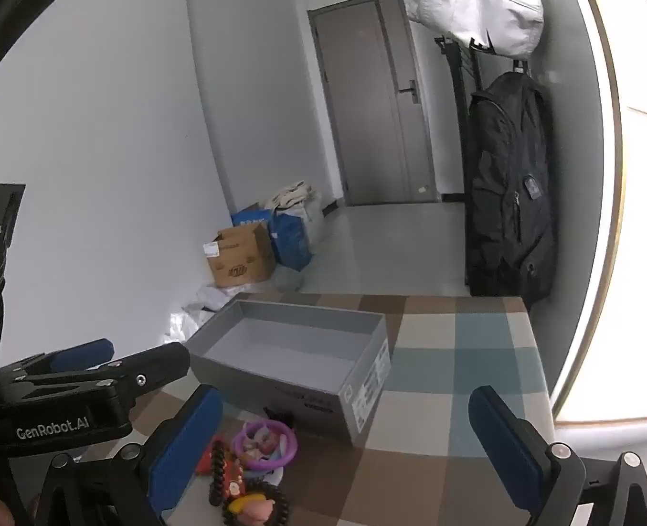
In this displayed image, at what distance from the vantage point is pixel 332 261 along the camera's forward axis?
1.651 metres

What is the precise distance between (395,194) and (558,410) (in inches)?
93.23

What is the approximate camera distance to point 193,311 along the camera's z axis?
3.763ft

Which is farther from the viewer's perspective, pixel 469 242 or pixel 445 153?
pixel 445 153

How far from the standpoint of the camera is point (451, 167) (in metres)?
2.234

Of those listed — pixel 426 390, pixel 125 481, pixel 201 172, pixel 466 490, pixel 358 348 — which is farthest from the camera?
pixel 201 172

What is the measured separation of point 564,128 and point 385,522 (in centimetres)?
52.2

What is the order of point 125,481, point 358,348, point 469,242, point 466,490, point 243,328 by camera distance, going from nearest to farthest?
point 125,481 < point 466,490 < point 358,348 < point 243,328 < point 469,242

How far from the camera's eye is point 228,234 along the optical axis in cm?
134.3

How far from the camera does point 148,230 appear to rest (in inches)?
41.50

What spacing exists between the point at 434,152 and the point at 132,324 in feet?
7.875

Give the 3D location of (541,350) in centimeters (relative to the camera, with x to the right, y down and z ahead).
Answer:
(42.9, 15.9, 44.5)

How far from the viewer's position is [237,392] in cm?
24.2

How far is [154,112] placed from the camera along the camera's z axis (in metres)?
1.017

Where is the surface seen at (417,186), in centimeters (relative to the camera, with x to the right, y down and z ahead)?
(80.1, -69.0, 243.4)

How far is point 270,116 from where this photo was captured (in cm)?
180.3

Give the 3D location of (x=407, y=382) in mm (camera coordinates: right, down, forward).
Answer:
(77, 109, 247)

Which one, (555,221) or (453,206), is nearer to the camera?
(555,221)

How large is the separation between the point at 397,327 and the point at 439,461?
7.00 inches

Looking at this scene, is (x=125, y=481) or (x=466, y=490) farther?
(x=466, y=490)

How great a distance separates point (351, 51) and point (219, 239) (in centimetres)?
203.4

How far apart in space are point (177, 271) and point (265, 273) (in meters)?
0.397

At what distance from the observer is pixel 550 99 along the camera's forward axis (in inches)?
12.62
